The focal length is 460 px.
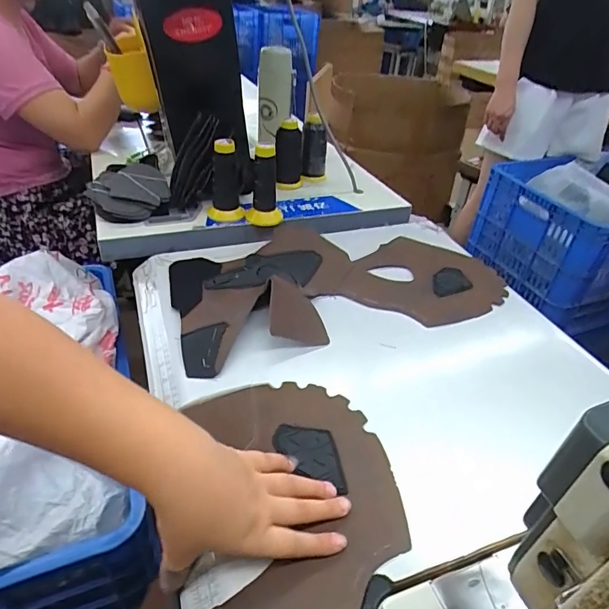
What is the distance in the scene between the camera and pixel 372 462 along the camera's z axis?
16.84 inches

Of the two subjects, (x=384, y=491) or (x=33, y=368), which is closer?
(x=33, y=368)

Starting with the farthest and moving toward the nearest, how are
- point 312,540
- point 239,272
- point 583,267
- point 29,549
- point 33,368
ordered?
point 583,267 > point 239,272 > point 29,549 > point 312,540 > point 33,368

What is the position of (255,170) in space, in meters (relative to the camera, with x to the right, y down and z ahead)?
(-0.076, -0.207, 0.712)

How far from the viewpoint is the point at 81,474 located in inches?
21.34

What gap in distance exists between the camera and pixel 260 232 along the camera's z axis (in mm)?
717

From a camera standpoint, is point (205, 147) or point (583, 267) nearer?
point (205, 147)

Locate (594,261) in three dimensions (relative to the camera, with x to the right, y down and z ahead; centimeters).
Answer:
(69.2, -10.2, 109.4)

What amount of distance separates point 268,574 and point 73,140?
2.825ft

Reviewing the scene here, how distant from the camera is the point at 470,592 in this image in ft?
1.126

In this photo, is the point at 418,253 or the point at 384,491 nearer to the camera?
the point at 384,491

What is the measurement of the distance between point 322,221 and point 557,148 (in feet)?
3.329

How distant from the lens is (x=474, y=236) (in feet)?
4.498

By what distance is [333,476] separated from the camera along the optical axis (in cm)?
41.1

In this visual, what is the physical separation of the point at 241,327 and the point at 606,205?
1.168 meters

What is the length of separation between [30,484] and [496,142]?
142.9 centimetres

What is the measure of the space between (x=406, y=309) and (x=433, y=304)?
0.040 m

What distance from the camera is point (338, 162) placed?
0.894m

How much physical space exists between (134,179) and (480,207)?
3.245 ft

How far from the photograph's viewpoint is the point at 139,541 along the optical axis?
53.3 cm

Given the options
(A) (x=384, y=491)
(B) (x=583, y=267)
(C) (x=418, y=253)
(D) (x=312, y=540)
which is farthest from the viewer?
(B) (x=583, y=267)

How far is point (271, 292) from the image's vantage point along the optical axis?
1.855 ft

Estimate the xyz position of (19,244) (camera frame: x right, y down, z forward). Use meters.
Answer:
(-0.598, -0.126, 0.963)
